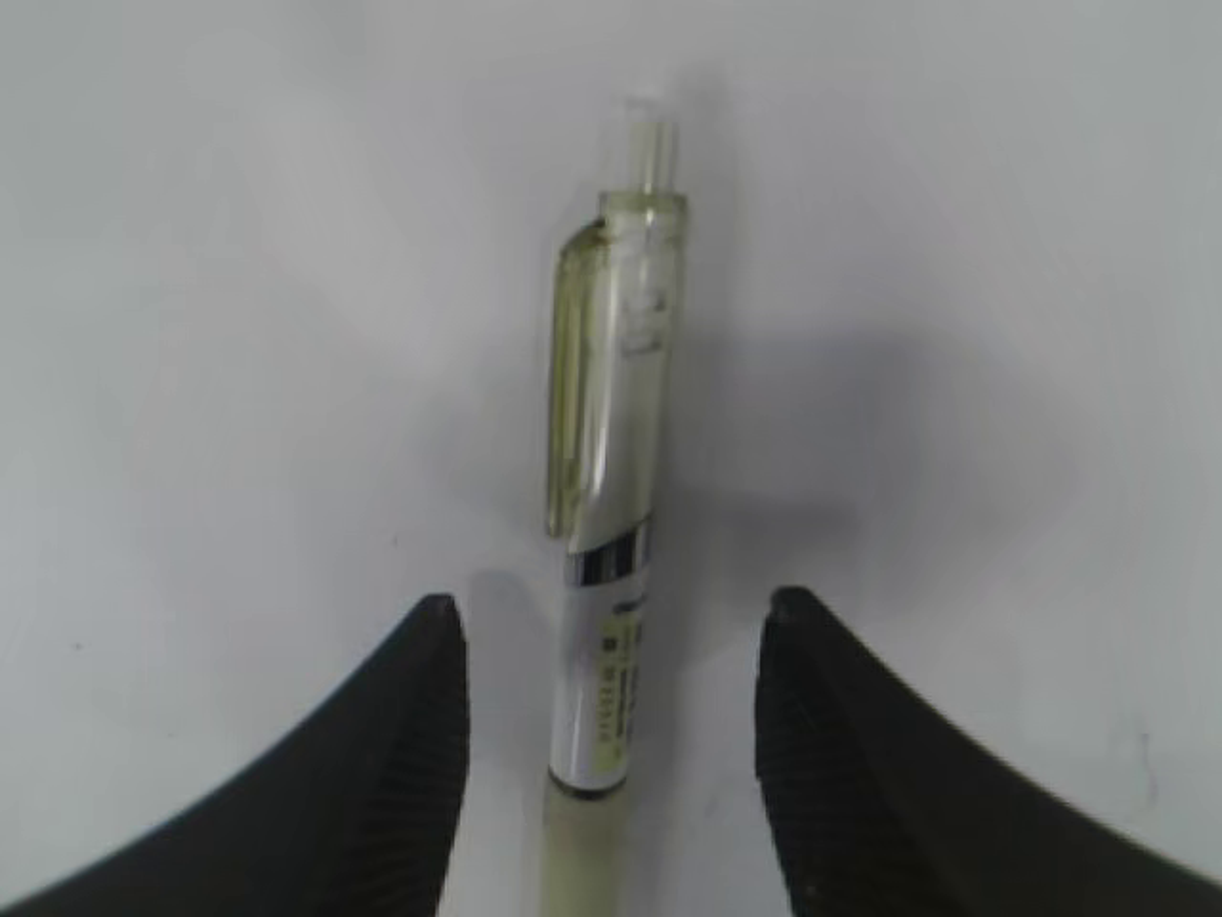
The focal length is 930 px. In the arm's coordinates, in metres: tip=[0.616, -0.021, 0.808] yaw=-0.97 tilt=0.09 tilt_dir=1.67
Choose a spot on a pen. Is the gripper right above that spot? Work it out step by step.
Pen: pixel (611, 554)
Going straight down, the gripper lands at: (608, 592)
Offset right in the picture ≈ 0.000 m
Offset up in the picture ≈ 0.006 m
Picture right, in the arm's axes = (cos(yaw), sin(yaw)) = (cos(-0.97), sin(-0.97)) = (0.565, -0.825)
Picture up, in the arm's axes = (-sin(yaw), cos(yaw)) = (0.825, 0.565)
Move = offset right × picture right + offset up × picture up = 0.000 × (0.565, -0.825) + 0.006 × (0.825, 0.565) = (0.005, 0.003) m
New position = tip + move = (0.616, -0.021) + (0.005, 0.003) = (0.621, -0.018) m
Length of the move = √(0.005² + 0.003²) = 0.006 m
Lined up (within 0.02 m)? 0.006 < 0.02, so yes
